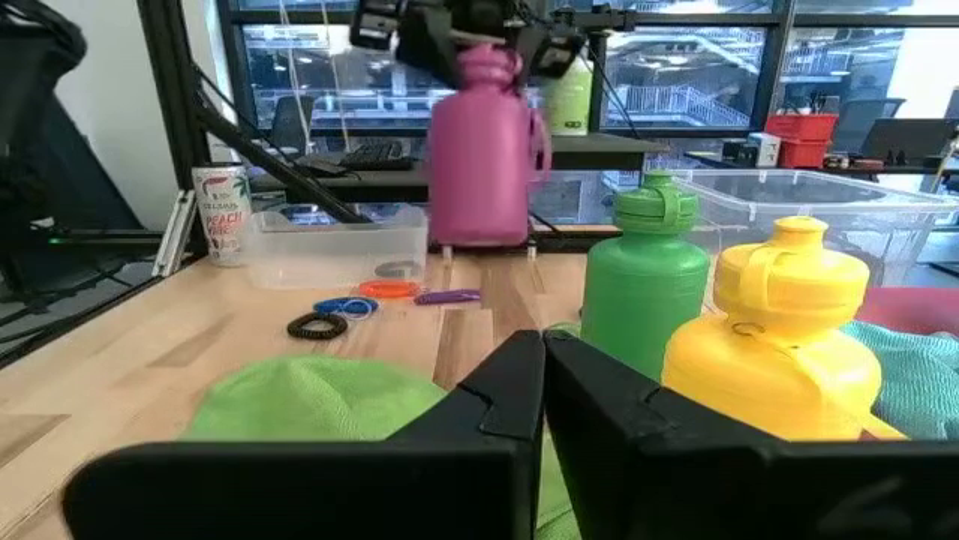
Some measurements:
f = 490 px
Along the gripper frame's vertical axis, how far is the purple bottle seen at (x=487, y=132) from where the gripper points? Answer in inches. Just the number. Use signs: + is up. 1
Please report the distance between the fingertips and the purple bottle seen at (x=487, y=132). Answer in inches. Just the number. 11
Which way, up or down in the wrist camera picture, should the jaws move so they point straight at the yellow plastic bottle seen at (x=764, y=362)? down
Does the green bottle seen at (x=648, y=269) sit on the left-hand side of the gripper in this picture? No
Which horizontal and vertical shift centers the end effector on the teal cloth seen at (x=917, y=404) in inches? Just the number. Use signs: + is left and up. -8, -4
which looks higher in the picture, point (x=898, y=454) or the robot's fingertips The robot's fingertips
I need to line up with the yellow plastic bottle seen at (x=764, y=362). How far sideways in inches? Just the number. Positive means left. -4
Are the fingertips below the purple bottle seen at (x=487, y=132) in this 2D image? Yes
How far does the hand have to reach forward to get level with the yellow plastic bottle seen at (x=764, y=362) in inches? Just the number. 2
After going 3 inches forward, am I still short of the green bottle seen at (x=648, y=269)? Yes
